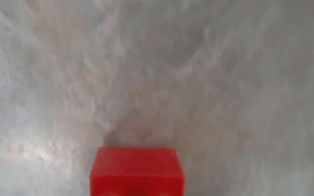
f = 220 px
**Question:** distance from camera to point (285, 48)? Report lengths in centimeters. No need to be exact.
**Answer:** 9 cm

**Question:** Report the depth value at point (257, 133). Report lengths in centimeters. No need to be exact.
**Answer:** 10 cm

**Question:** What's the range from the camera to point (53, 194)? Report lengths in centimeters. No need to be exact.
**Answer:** 10 cm

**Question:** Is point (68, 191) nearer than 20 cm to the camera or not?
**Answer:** yes

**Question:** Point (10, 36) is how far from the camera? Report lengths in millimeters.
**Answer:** 76 mm

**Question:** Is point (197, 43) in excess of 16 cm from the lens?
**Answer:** no

